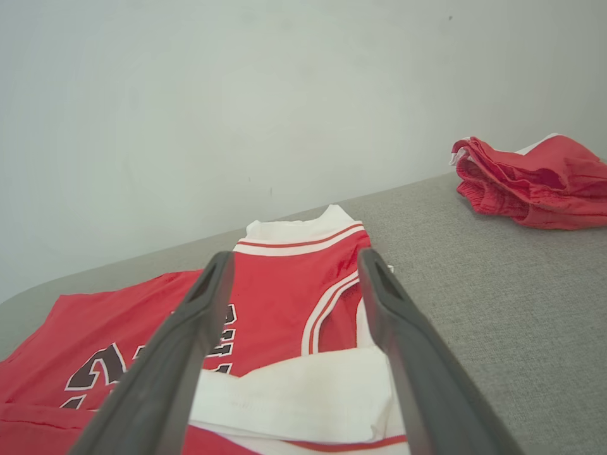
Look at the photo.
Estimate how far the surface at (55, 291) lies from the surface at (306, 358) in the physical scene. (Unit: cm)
49.8 cm
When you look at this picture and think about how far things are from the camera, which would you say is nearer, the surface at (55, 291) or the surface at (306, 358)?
The surface at (306, 358)
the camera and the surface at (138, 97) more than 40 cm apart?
Yes
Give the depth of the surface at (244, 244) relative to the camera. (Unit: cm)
36.7 cm
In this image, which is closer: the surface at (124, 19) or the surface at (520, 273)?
The surface at (520, 273)
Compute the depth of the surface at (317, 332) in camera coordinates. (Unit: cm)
22.7 cm
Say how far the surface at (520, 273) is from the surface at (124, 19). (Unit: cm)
68.9 cm
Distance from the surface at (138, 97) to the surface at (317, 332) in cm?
58.6 cm
